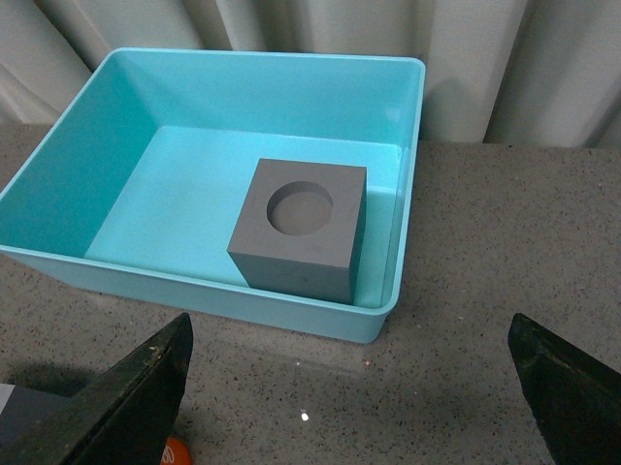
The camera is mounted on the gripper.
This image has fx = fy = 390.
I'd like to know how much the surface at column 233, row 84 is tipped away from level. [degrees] 86
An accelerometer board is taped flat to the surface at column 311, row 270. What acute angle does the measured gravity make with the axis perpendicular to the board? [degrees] 88
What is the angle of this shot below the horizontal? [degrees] 57
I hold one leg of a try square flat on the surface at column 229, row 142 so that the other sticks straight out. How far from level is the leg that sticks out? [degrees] 90
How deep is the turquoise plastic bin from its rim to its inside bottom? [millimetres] 100
